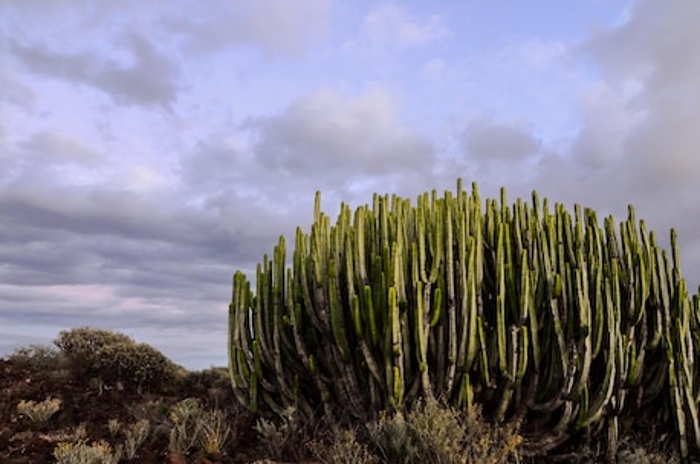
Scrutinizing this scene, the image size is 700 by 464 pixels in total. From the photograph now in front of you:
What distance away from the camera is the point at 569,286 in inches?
297

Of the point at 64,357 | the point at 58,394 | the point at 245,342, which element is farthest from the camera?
the point at 64,357

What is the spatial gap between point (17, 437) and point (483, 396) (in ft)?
18.4

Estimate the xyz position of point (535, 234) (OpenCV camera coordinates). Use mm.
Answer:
(2265, 31, 7971)

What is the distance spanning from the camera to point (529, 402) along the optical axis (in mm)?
7447

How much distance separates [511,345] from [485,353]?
1.06 feet

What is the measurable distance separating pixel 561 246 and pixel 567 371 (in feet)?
5.06

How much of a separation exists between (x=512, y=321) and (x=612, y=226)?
1949 millimetres

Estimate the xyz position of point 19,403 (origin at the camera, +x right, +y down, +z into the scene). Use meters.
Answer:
(-4.68, 2.44, 9.47)

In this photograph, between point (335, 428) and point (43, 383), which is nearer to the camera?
point (335, 428)

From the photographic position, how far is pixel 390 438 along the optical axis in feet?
21.2

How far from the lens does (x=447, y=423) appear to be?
244 inches

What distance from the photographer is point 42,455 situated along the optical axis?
7166 mm

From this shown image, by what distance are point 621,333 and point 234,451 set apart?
182 inches

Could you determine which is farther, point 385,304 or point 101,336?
point 101,336

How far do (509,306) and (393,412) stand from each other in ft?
5.93

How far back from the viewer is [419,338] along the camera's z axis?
698cm

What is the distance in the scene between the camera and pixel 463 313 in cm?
711

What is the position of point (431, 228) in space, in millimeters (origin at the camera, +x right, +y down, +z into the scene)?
(972, -42, 7786)

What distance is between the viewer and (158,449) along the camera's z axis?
7.16 m

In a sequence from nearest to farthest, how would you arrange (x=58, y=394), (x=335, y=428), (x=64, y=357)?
(x=335, y=428) < (x=58, y=394) < (x=64, y=357)

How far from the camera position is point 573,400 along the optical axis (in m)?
7.30
